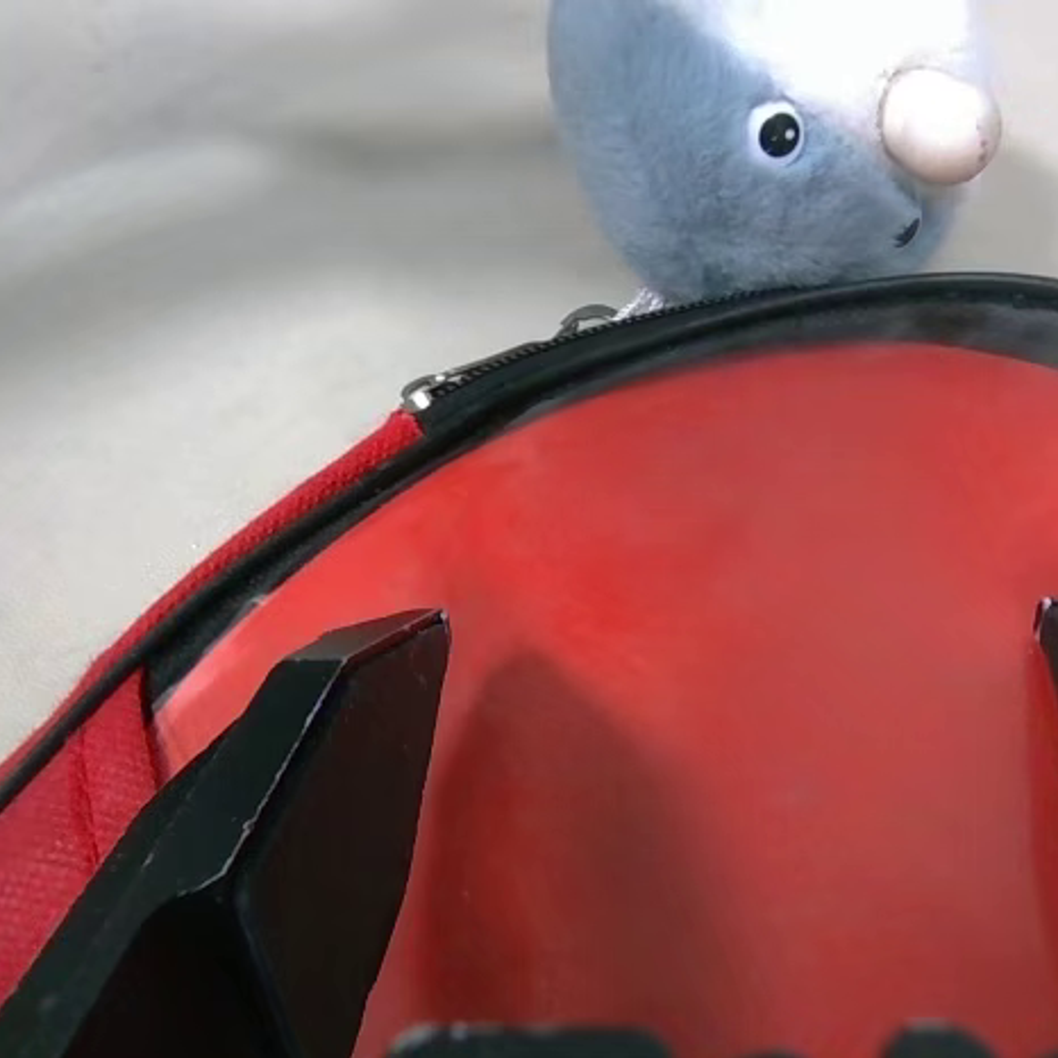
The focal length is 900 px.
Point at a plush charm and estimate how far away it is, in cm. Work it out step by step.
Pixel: (757, 141)
Endpoints: (571, 156), (993, 156)
Size in pixels = 993 - 571 = 422 px
True size ≈ 6.7 cm
Distance from the camera = focal length · true size / size in pixels = 900 · 6.7 / 422 = 14.3 cm
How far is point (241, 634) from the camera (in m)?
0.11
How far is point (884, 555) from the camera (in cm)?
11.3
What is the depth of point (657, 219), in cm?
14.6
